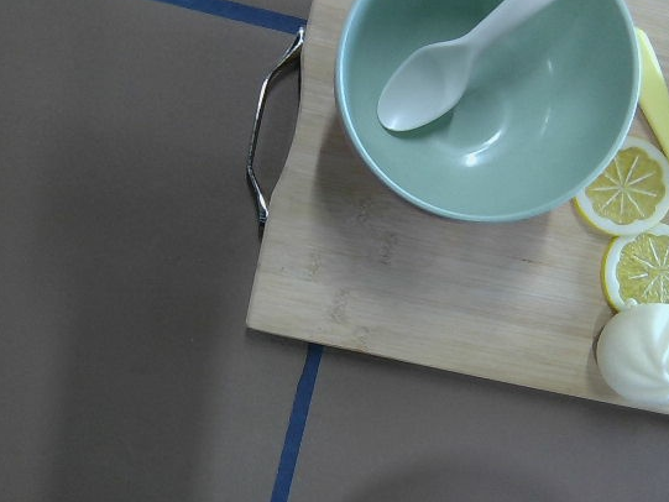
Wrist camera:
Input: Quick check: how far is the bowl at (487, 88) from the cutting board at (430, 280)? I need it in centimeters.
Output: About 11.1 centimeters
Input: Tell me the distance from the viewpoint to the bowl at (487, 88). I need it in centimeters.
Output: About 31.1 centimeters
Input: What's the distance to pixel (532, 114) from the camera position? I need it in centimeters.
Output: About 30.5 centimeters
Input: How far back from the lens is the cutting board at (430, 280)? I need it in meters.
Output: About 0.335 meters
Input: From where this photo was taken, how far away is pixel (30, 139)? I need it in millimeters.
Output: About 331 millimeters
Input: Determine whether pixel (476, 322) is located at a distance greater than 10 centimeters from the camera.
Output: Yes
